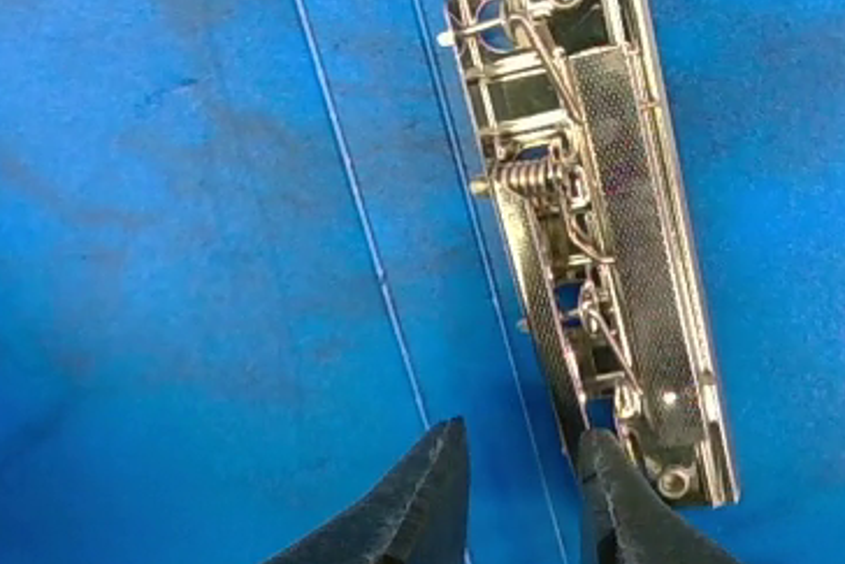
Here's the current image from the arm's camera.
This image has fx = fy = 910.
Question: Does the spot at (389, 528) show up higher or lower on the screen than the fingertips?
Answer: Lower

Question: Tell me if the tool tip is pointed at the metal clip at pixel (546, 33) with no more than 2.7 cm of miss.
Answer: No

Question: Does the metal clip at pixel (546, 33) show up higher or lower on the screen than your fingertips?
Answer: Higher

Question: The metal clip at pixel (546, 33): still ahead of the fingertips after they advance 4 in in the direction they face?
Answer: No

